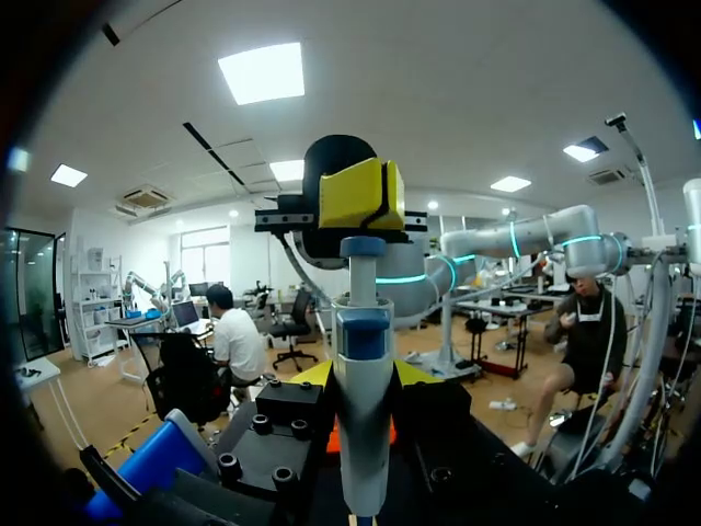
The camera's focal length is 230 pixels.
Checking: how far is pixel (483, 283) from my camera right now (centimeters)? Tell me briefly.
The depth of pixel (483, 283) is 409.5 centimeters.

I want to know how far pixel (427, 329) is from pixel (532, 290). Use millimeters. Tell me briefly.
The 3D distance between pixel (427, 329) and pixel (532, 290) comes to 2109 millimeters.

